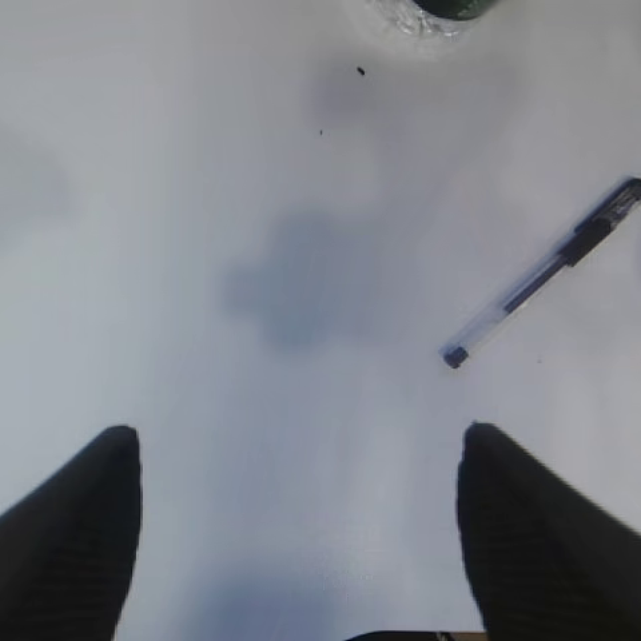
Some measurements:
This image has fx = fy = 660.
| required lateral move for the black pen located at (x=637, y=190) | right |
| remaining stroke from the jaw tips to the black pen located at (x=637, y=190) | 24.6 cm |
